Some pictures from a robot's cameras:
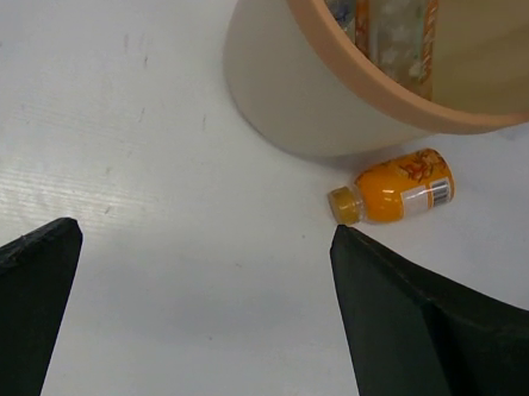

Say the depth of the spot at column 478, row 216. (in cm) 57.5 centimetres
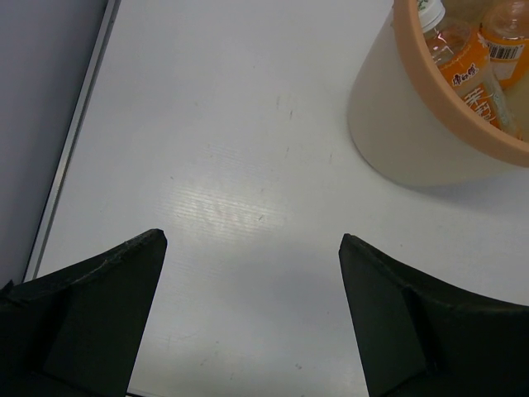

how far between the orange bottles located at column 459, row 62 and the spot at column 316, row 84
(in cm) 23.8 centimetres
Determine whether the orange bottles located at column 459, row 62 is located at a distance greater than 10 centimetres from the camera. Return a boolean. true
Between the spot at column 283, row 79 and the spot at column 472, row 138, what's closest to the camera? the spot at column 472, row 138
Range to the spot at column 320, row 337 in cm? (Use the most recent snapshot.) 44.7 centimetres
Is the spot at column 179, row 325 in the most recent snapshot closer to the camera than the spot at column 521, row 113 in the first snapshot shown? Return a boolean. false
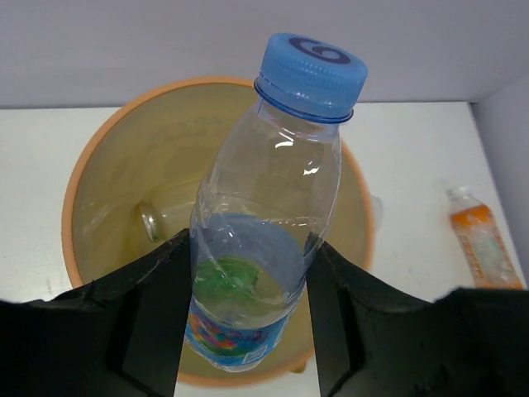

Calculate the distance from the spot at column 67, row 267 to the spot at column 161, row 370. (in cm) 14.9 centimetres
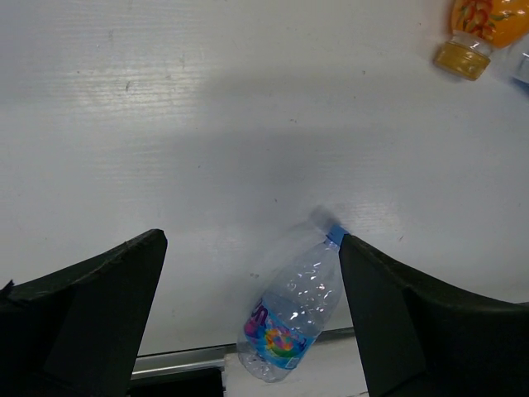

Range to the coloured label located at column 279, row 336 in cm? 29.0 centimetres
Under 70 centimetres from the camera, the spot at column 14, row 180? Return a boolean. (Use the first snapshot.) true
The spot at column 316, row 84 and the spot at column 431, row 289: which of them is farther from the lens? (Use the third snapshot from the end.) the spot at column 316, row 84
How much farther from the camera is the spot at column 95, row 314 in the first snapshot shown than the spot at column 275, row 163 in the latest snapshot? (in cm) 13.4 centimetres
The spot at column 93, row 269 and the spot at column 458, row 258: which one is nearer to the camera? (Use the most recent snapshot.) the spot at column 93, row 269
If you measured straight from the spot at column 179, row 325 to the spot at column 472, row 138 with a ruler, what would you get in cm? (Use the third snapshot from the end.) 40.5 centimetres
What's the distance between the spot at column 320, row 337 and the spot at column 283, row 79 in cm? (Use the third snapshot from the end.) 37.4 centimetres
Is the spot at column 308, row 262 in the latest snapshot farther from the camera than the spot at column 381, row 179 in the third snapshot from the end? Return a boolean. false
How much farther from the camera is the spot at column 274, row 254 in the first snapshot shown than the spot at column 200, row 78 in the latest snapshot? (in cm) 22.7 centimetres
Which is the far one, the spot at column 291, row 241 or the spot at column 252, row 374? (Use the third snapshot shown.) the spot at column 252, row 374
